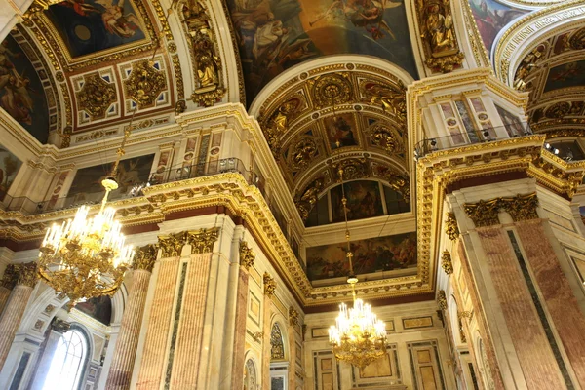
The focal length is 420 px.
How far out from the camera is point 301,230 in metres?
15.9

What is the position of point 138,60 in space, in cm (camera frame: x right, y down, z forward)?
(-448, -391, 1221)

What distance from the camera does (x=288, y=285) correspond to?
12984mm

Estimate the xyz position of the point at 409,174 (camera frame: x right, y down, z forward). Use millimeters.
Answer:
(4088, -735, 14688)

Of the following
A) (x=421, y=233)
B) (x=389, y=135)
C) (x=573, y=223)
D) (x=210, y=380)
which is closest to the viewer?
(x=210, y=380)

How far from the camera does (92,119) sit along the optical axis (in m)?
12.7

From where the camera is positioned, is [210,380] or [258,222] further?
[258,222]

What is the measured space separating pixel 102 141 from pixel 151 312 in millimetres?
6019

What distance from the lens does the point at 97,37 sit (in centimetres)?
1202

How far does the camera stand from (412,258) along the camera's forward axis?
14680 mm

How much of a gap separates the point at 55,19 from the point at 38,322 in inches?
321

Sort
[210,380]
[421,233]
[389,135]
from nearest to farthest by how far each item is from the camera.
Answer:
1. [210,380]
2. [421,233]
3. [389,135]

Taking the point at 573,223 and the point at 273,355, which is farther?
the point at 273,355

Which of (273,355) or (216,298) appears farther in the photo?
(273,355)

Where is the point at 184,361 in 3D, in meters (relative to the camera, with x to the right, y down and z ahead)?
(-1.88, 2.90, 7.31)

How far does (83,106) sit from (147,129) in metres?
2.56

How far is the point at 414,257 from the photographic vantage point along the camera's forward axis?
48.0 ft

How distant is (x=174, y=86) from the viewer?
1215cm

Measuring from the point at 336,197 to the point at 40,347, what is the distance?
10968mm

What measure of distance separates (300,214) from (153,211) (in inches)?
281

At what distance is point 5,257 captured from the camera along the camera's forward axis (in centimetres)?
1004

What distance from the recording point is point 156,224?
9805 mm

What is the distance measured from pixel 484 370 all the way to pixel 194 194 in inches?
277
